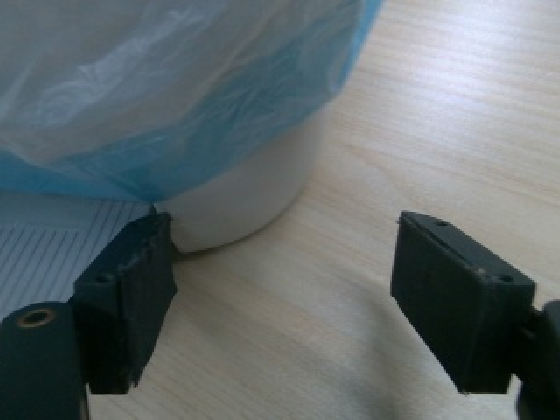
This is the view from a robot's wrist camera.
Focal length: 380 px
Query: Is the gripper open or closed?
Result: It is open.
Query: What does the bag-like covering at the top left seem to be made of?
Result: Thin plastic
Query: between the ribbed pedal near column 0, row 254 and the spot at pixel column 368, row 105 which is further from camera
Result: The spot at pixel column 368, row 105
Query: what depth is the spot at pixel column 275, row 301 at
Give it in meters.
Result: 0.119 metres
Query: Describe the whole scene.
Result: Two black gripper fingers are spread apart above a light surface with a wood-grain look. Behind them on the left is a rounded white object partly covered by thin plastic with a blue tint. A flat grey piece with ribbed lines sits at the left edge.
